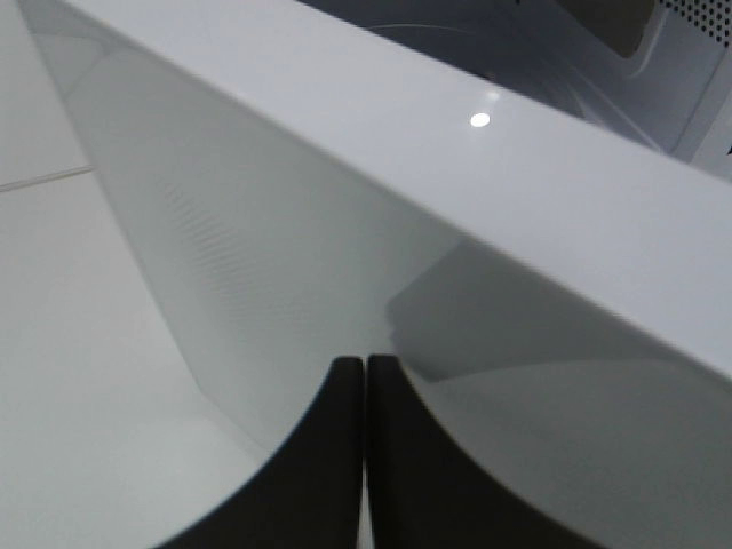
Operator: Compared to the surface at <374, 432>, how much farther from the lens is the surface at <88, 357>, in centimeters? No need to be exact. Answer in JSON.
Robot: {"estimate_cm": 27}
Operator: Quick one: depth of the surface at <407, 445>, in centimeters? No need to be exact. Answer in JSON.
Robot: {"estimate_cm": 8}
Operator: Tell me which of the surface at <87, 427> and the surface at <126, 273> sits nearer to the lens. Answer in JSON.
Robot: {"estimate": "surface at <87, 427>"}
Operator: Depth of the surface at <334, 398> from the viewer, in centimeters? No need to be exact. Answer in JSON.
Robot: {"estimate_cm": 10}
